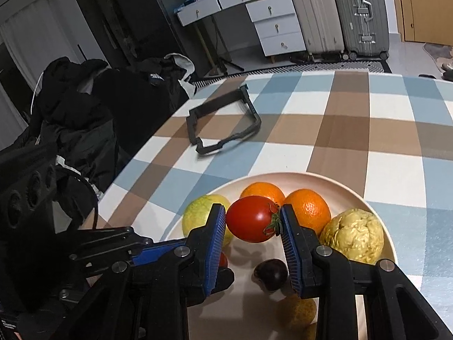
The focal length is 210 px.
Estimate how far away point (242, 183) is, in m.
0.204
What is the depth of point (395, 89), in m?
0.266
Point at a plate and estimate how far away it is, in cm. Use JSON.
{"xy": [234, 330], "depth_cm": 12.7}
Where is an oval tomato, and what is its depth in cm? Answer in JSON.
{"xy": [252, 217], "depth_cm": 11.6}
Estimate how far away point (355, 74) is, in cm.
32.8
